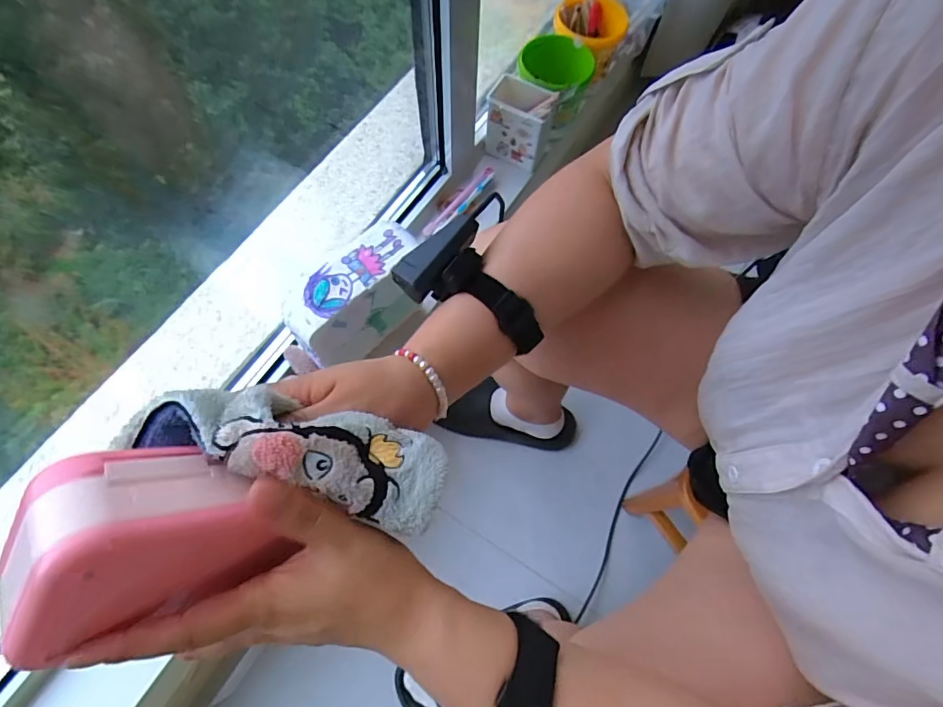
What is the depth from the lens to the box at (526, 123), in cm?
88.5
